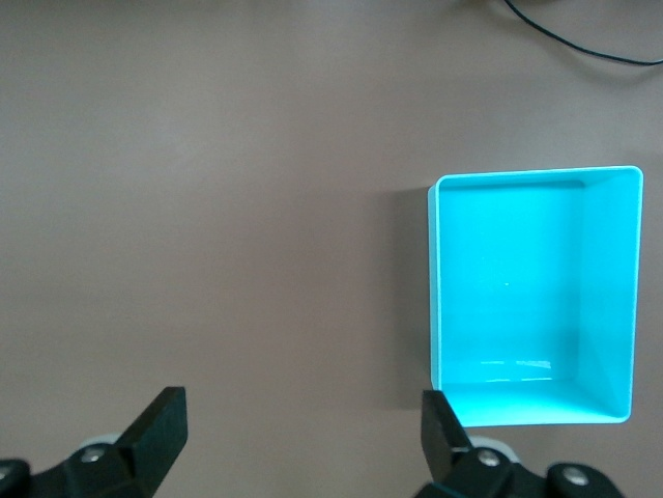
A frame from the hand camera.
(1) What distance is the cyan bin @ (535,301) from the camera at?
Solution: It's about 58.6 cm away.
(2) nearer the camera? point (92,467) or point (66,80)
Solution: Point (92,467) is closest.
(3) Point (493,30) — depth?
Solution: Roughly 54.1 cm from the viewpoint.
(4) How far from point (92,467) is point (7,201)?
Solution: Looks like 67.1 cm.
